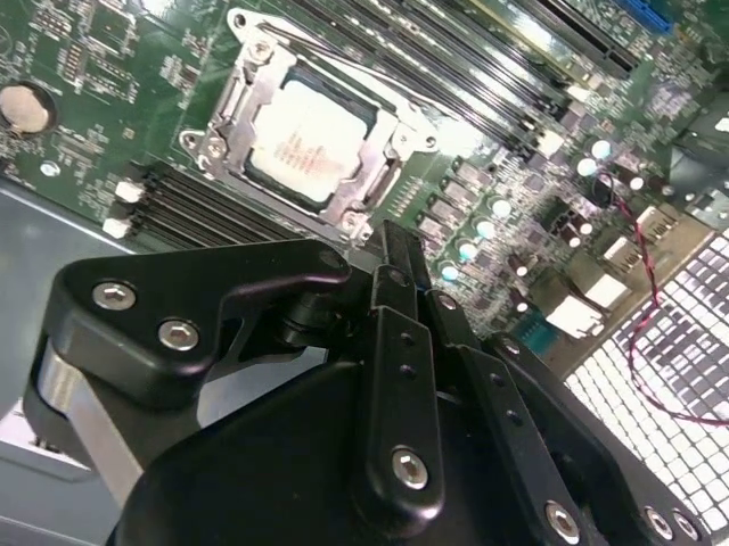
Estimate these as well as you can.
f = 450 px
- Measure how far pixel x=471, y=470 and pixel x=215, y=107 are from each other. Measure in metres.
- 0.183 metres
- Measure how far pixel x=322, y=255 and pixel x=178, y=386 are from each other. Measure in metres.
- 0.053 metres
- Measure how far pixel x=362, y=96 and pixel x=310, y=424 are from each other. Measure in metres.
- 0.159 metres
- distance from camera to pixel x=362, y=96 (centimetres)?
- 19.5 centimetres
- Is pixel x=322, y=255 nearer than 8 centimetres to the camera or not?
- nope
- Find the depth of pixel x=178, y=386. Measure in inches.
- 2.6 inches
